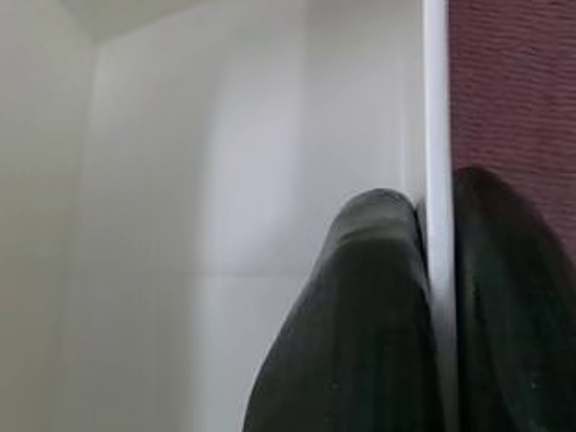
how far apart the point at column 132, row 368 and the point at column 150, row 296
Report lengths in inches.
0.5 in
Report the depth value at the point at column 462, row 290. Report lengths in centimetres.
7.3 cm
